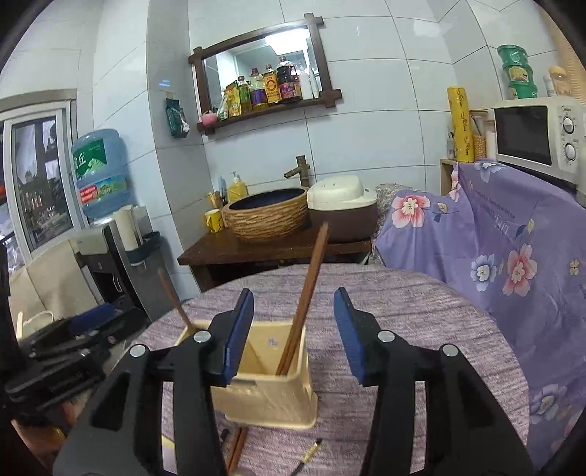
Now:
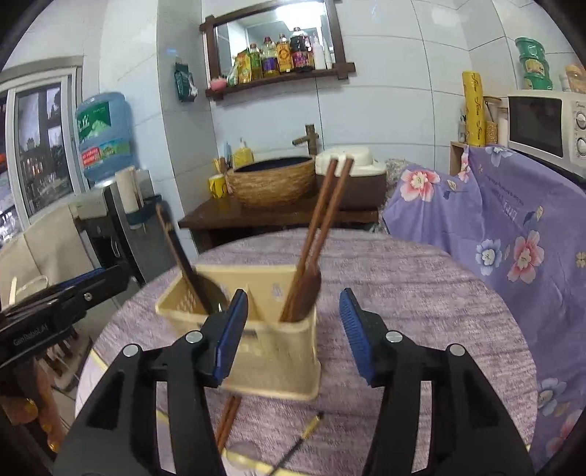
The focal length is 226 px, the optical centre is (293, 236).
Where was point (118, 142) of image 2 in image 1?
[115, 179]
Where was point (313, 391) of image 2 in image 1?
[312, 421]
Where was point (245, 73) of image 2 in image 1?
[234, 107]
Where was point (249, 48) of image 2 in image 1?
[237, 81]
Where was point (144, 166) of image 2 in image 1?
[141, 203]
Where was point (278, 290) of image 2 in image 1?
[274, 343]
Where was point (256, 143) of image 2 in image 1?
[250, 176]
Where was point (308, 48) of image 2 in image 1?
[295, 78]
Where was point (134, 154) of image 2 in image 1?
[131, 191]
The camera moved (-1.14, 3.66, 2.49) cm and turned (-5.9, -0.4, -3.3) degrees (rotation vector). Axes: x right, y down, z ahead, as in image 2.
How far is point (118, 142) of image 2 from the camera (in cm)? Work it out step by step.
In image 1: (115, 179)
Lens distortion: too large to triangulate
Depth ≈ 67.8 cm
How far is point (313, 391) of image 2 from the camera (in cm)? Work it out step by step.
In image 1: (312, 421)
Lens distortion: too large to triangulate
Depth ≈ 22.2 cm
